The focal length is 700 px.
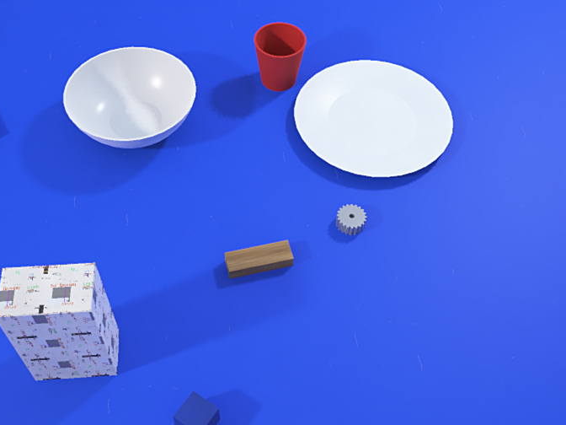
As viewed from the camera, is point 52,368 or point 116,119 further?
point 116,119

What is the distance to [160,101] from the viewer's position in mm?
1054

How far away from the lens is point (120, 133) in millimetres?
1017

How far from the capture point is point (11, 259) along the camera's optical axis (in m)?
0.894

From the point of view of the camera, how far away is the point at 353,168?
98.0cm

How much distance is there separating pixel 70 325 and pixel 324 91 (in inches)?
21.66

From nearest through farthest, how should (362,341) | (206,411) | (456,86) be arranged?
1. (206,411)
2. (362,341)
3. (456,86)

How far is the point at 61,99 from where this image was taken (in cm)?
105.9

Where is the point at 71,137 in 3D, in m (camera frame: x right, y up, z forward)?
(-0.307, 0.108, 1.015)

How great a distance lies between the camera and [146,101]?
1.056 meters

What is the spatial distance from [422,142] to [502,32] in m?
0.307

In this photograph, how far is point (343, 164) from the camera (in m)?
0.984

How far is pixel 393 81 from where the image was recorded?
3.575 feet

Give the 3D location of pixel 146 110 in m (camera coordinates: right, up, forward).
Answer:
(-0.204, 0.153, 1.046)

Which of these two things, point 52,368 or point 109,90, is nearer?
point 52,368

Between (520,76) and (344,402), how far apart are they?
62.0cm

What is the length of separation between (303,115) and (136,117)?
248 millimetres
